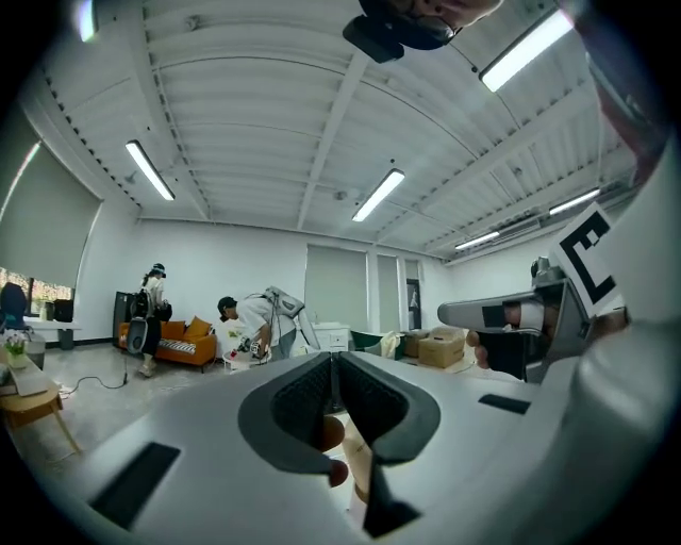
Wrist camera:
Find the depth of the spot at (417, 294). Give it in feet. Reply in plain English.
The depth is 14.4 feet.

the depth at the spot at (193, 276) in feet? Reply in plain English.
Approximately 8.0 feet.

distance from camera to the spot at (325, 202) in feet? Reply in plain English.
About 8.6 feet from the camera.

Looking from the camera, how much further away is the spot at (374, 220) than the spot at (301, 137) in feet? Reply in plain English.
Depth difference is 5.8 feet.

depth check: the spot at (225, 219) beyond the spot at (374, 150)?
yes

